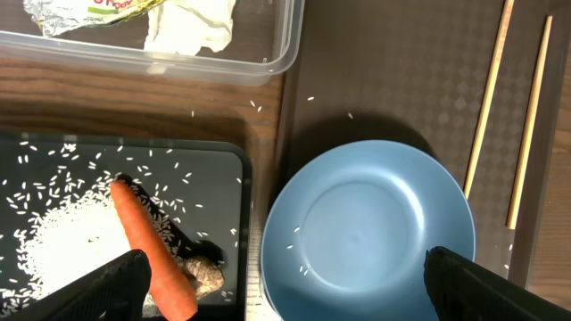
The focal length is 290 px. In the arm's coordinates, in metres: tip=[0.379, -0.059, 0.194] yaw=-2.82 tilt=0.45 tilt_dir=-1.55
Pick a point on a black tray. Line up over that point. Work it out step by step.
Black tray: at (217, 161)
Where the gripper would land: (257, 188)
Offset right in the image ~ -0.040 m
Offset up in the image ~ 0.027 m
Image right, in the arm's axes = (cos(yaw), sin(yaw)) = (cos(-2.82), sin(-2.82)) = (-0.949, -0.316)
Image up, in the arm's axes = (-sin(yaw), cos(yaw)) = (0.316, -0.949)
Move = offset right * image right + offset up * image up = -0.040 * (-0.949, -0.316) + 0.027 * (0.316, -0.949) = (0.046, -0.013) m
New position = tip + move = (0.379, -0.059) + (0.046, -0.013) = (0.425, -0.072) m
Distance to move = sqrt(0.046**2 + (-0.013)**2) = 0.048 m
Lined up before moving (within 0.02 m)? 0.048 >= 0.02, so no
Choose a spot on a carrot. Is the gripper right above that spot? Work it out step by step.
Carrot: at (171, 288)
Where the gripper would land: (257, 188)
Offset right in the image ~ -0.074 m
Offset up in the image ~ -0.079 m
Image right, in the arm's axes = (cos(yaw), sin(yaw)) = (cos(-2.82), sin(-2.82)) = (-0.949, -0.316)
Image up, in the arm's axes = (-sin(yaw), cos(yaw)) = (0.316, -0.949)
Move = offset right * image right + offset up * image up = -0.074 * (-0.949, -0.316) + (-0.079) * (0.316, -0.949) = (0.045, 0.098) m
New position = tip + move = (0.379, -0.059) + (0.045, 0.098) = (0.424, 0.039) m
Distance to move = sqrt(0.045**2 + 0.098**2) = 0.108 m
Lined up (within 0.02 m)? 0.108 >= 0.02, so no
